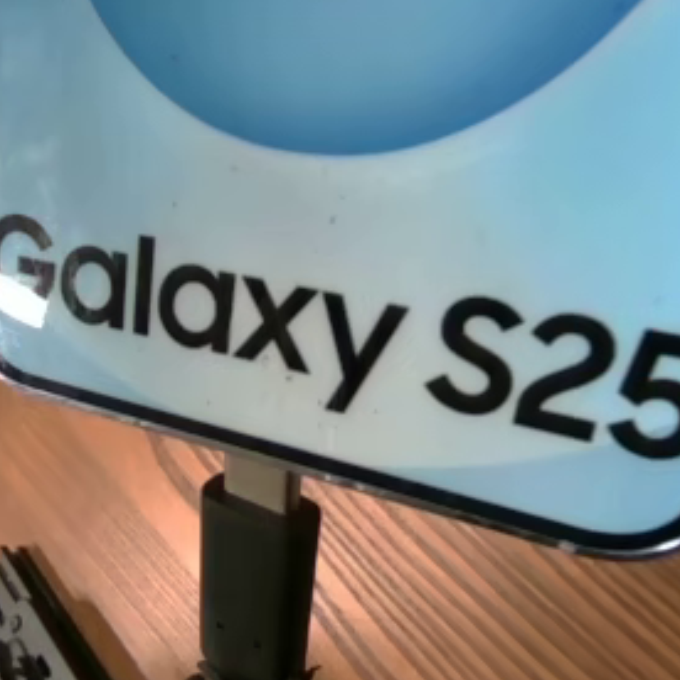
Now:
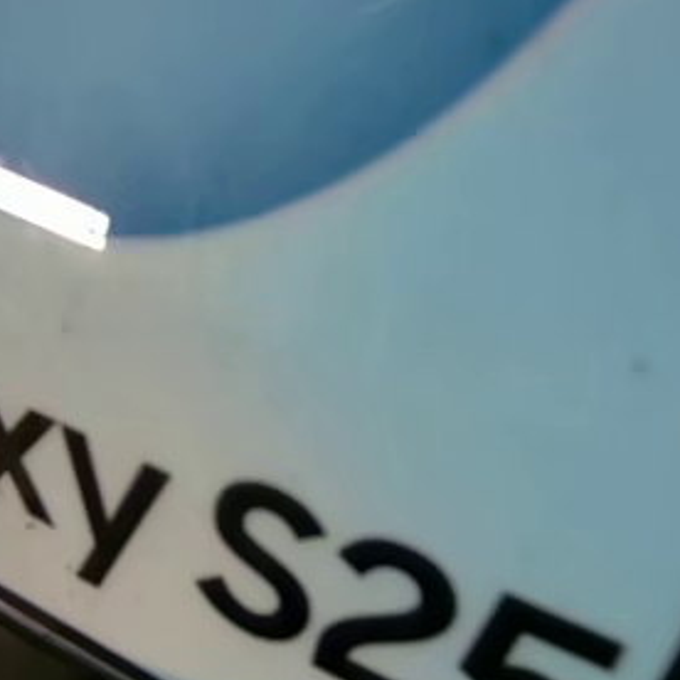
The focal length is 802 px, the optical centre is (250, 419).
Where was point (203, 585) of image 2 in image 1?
moved
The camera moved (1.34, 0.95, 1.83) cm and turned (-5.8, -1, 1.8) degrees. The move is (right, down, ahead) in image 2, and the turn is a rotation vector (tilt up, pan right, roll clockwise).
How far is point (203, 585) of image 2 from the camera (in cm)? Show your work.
Same point in image 1: it moved, so can't triangulate
Depth by eye ~ 4.0 cm
